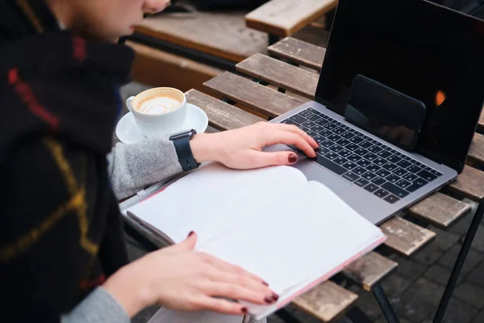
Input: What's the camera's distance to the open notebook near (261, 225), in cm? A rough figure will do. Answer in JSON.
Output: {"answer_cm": 103}
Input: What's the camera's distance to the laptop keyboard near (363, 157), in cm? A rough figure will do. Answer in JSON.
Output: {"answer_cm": 118}
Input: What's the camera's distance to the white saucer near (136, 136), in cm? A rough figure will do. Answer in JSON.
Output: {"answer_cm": 127}
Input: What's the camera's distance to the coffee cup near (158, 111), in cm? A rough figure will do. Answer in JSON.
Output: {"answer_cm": 126}
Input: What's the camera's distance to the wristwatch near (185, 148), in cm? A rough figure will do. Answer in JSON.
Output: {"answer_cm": 116}
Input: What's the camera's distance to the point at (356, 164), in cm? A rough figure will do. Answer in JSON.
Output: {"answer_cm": 117}
